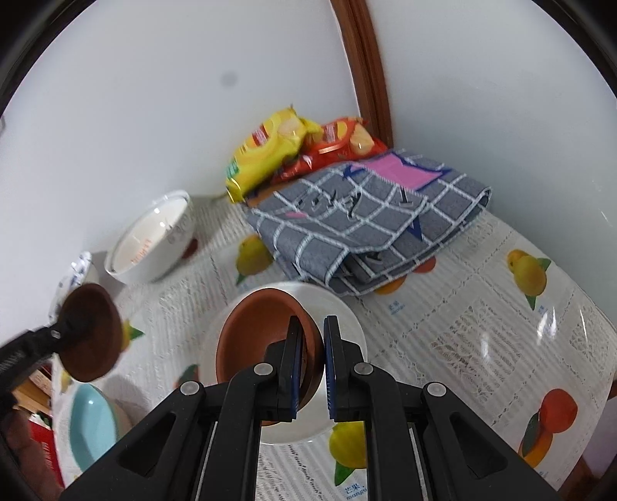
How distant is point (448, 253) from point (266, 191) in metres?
0.296

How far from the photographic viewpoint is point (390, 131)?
493mm

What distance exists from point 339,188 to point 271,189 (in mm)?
148

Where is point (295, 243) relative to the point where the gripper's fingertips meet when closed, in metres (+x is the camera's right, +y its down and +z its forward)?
(-0.017, -0.054, 0.085)

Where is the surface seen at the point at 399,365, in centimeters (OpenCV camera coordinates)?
(7.2, 8.6, 17.7)

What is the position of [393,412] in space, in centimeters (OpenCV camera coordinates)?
(2.3, 4.3, 5.5)

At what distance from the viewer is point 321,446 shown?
0.146 meters

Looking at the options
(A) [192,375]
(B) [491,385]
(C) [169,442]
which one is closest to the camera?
(C) [169,442]

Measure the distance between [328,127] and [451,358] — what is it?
396 millimetres

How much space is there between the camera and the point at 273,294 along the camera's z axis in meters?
0.120

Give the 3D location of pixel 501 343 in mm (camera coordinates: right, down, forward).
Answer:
(171, 73, 156)

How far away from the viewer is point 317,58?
1.195 feet

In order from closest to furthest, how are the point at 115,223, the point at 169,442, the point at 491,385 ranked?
1. the point at 169,442
2. the point at 491,385
3. the point at 115,223

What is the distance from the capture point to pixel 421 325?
19.3cm

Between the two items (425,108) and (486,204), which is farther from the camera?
(425,108)

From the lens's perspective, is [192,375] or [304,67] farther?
[304,67]

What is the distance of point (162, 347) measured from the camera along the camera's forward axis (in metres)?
0.238

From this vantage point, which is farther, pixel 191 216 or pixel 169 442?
pixel 191 216

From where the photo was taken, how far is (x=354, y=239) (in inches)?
9.02

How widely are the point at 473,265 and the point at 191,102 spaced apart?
1.654 ft

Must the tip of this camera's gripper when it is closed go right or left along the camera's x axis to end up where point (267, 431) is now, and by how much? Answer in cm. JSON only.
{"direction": "left", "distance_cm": 3.1}

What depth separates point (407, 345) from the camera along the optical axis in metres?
0.185

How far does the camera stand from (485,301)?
0.614 ft

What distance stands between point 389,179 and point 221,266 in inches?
9.75

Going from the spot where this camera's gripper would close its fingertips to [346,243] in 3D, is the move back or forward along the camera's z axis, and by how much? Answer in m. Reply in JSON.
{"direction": "forward", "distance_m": 0.072}

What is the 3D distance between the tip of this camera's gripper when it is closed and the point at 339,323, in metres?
0.041

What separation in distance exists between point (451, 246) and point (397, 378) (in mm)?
158
